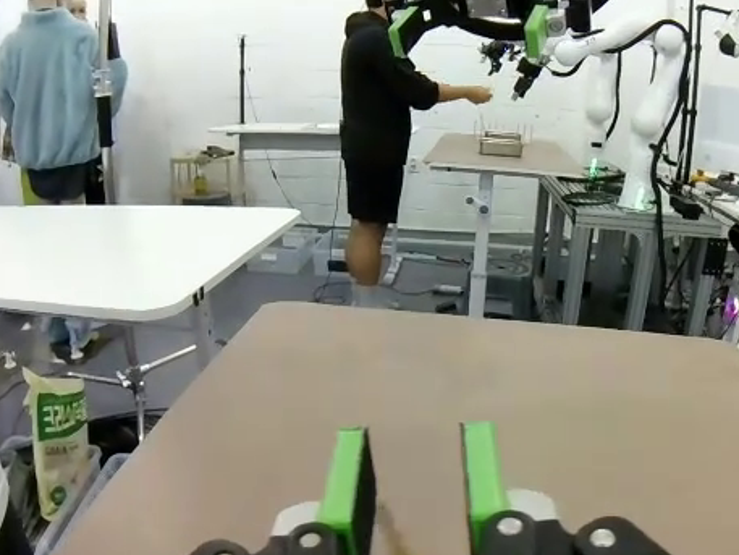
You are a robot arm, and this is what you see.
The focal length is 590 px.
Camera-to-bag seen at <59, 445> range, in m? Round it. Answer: 1.4 metres or so.
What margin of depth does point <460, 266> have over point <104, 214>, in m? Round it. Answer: That's about 2.5 metres.
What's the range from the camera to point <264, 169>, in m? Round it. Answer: That's 4.0 metres.
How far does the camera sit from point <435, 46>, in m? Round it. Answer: The camera is 3.7 metres from point <435, 46>.
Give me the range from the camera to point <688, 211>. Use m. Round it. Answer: Roughly 2.1 metres from the viewpoint.
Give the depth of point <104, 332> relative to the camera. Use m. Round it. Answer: Roughly 2.7 metres.
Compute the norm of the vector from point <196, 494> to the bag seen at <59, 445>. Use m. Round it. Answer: That's roughly 1.3 metres.
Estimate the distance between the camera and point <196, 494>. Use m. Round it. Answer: It's roughly 0.4 metres from the lens.
